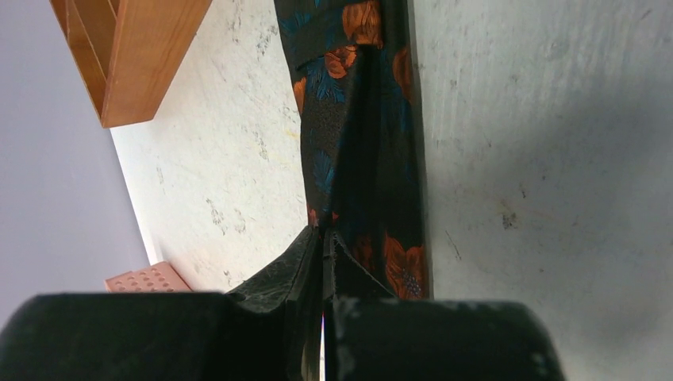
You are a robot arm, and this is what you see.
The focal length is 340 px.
**Depth reading at the spot at pixel (340, 181), in inches? Round it.**
Approx. 6 inches.

**Depth reading at the spot at pixel (41, 32), in inches? Round it.**
Approx. 18 inches.

**Depth reading at the spot at pixel (197, 52), in inches? Round it.**
Approx. 10 inches.

**Depth reading at the spot at pixel (582, 108), in inches? Round it.**
Approx. 4 inches.

